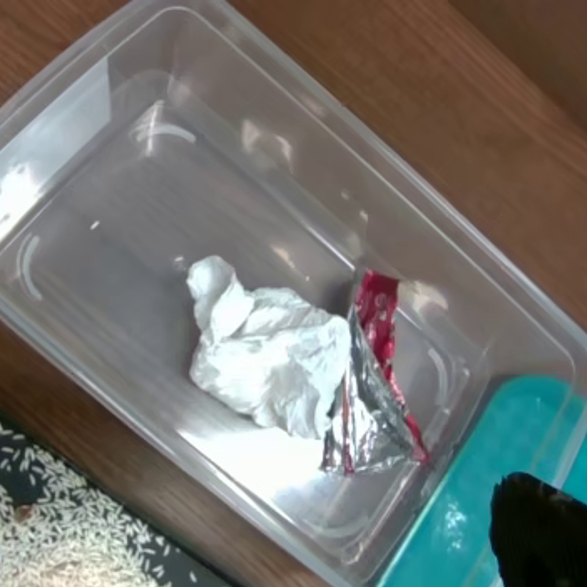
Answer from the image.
In this image, how far are the gripper's fingertips from the teal plastic tray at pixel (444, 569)? 13.0 inches
